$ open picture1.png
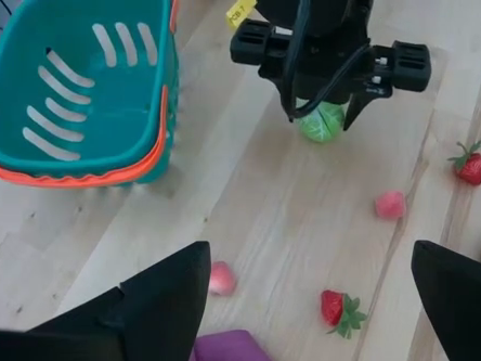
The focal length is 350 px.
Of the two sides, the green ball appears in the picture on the right.
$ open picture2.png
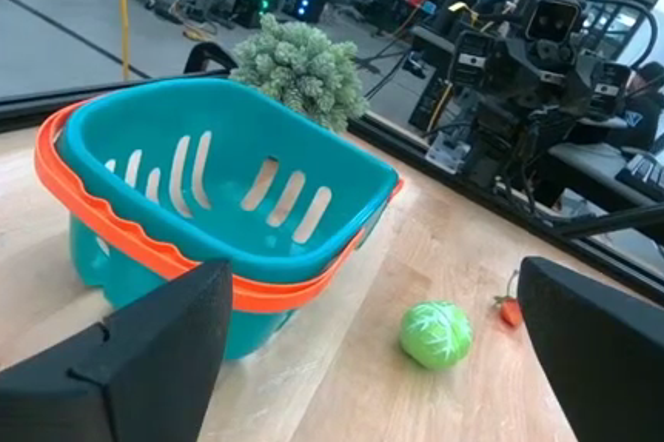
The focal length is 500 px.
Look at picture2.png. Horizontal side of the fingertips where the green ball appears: right
